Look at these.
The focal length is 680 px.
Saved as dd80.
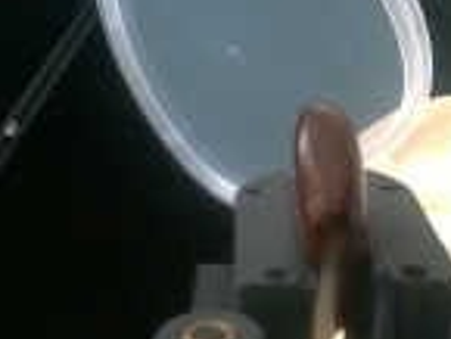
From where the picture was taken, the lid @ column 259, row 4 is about 220 millimetres away.
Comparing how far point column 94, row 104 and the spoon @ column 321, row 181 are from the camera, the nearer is the spoon @ column 321, row 181.
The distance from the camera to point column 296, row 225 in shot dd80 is 93 millimetres.
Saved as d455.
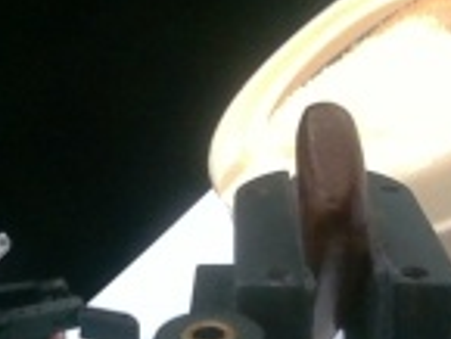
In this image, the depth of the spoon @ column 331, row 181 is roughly 87 millimetres.
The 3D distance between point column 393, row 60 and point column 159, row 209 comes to 1046 millimetres.
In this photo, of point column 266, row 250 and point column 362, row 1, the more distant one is point column 362, row 1.
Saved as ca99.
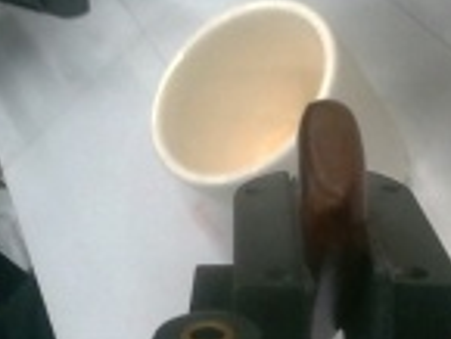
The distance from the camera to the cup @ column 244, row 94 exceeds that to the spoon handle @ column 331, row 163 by 146 millimetres.
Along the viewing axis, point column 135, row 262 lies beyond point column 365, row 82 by 85 millimetres.
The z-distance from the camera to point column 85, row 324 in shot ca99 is 289 millimetres.
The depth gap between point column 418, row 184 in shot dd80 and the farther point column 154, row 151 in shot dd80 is 1122 millimetres.
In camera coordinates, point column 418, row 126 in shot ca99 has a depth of 240 millimetres.
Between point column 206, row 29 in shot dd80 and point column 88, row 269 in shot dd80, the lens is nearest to point column 206, row 29 in shot dd80.
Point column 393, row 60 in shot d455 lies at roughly 303 millimetres from the camera.
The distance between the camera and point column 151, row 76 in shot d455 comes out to 1270 millimetres.
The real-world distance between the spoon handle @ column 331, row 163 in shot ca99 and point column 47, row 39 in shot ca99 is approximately 345 millimetres.
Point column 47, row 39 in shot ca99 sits 404 millimetres from the camera.
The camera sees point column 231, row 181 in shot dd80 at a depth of 297 millimetres.
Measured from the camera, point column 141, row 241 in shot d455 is 1314 millimetres away.
